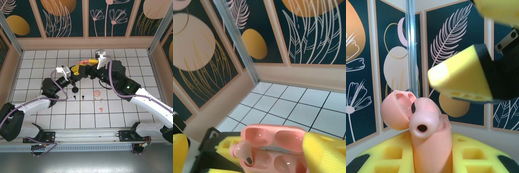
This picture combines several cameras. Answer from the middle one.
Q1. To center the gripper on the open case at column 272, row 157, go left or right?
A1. Right.

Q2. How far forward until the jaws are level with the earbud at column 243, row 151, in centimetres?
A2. Around 1.4 cm.

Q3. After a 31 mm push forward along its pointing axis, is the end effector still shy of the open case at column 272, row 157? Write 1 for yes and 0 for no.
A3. 0

